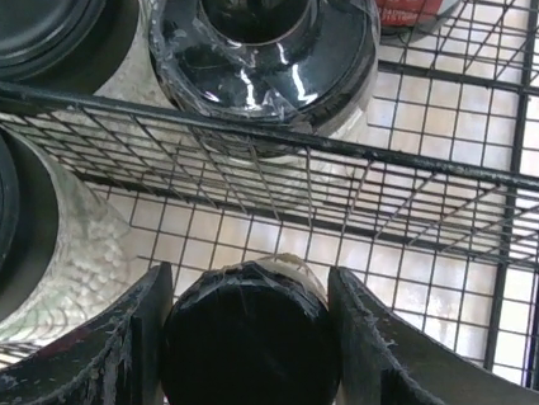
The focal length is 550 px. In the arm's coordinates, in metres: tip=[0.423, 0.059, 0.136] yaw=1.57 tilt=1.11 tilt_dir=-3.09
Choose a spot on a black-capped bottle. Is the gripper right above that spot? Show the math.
Black-capped bottle: pixel (247, 371)
Going straight down, the gripper lands at: (253, 278)
Offset right in the picture: about 0.002 m
Offset up in the picture: about -0.023 m
Picture right, in the arm's axes = (cos(yaw), sin(yaw)) = (cos(1.57), sin(1.57)) = (0.001, 1.000)
Picture up, in the arm's axes = (-sin(yaw), cos(yaw)) = (-1.000, 0.001)
Move = offset right * picture right + offset up * picture up = 0.002 * (0.001, 1.000) + (-0.023) * (-1.000, 0.001) = (0.023, 0.002) m
Target = tip + move = (0.423, 0.059) + (0.023, 0.002) = (0.446, 0.061) m
Distance to move = sqrt(0.023^2 + 0.002^2) = 0.023 m
Lined up (within 0.02 m)? 0.023 >= 0.02, so no
